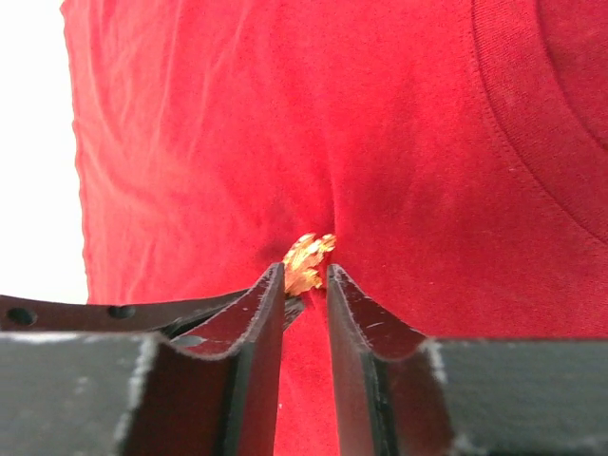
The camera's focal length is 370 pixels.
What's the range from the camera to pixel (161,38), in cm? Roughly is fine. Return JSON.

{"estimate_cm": 30}

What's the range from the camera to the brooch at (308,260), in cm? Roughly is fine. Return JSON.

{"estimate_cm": 17}

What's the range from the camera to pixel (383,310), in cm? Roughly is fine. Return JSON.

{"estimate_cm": 10}

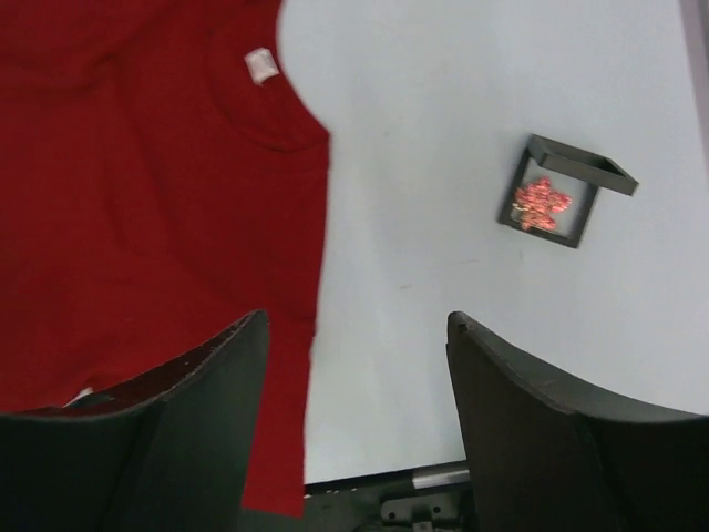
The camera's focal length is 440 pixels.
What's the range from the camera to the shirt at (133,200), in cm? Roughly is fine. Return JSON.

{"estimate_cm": 39}

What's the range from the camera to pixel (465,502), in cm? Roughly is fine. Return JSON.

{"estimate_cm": 38}

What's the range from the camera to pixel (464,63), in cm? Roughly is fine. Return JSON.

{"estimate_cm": 36}

